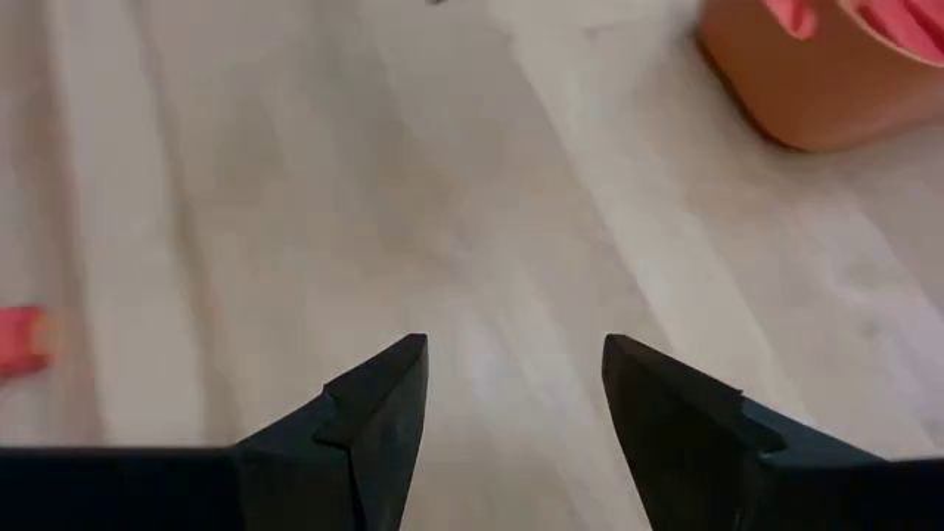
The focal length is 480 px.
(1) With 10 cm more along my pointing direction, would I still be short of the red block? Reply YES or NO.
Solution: NO
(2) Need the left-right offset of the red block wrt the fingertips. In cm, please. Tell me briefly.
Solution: Approximately 18.8 cm to the left.
